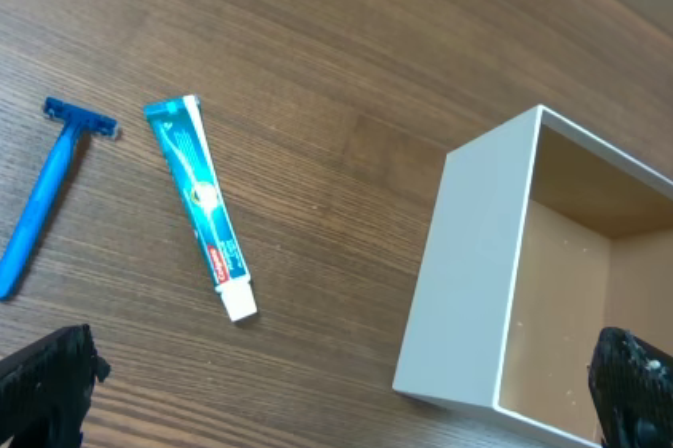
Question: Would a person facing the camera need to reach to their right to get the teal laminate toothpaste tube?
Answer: yes

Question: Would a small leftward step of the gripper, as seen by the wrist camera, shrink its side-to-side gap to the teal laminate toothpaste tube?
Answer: yes

